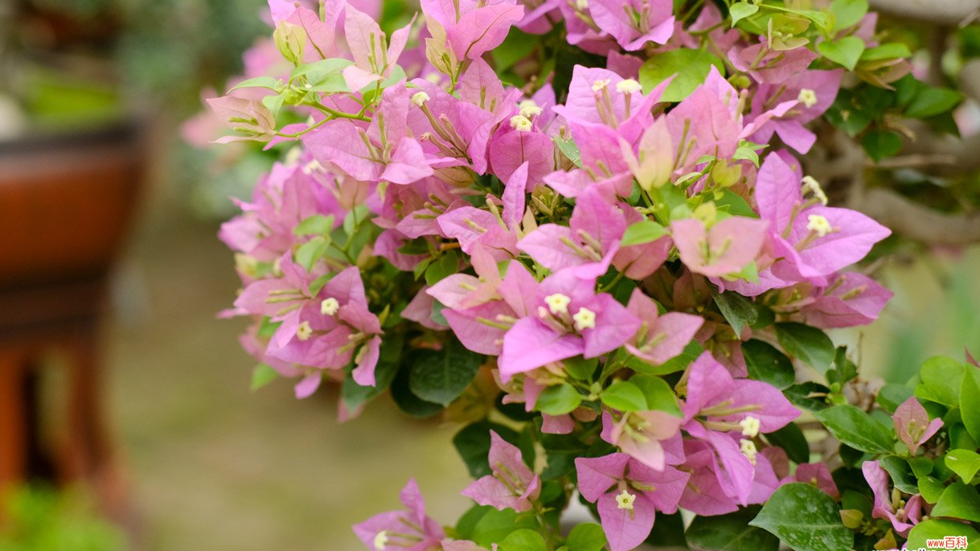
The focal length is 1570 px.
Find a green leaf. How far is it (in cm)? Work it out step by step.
Pixel: (805, 521)
Opposite edges: (768, 499), (850, 548)
Size in the image = √((850 − 768)² + (548 − 499)²) = 96 px
Real size ≈ 5.5 cm
Distance from the camera = focal length × real size ÷ size in the image = 1570 × 5.5 ÷ 96 = 89.9 cm
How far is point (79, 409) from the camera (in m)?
2.160
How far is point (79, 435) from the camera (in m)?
2.165
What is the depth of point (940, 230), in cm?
107.6
